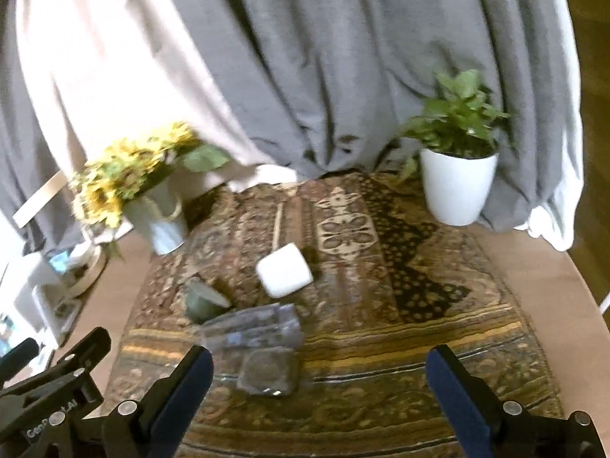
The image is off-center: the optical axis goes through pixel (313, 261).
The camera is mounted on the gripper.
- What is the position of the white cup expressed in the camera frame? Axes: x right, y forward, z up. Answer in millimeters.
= (-51, 402, -5)
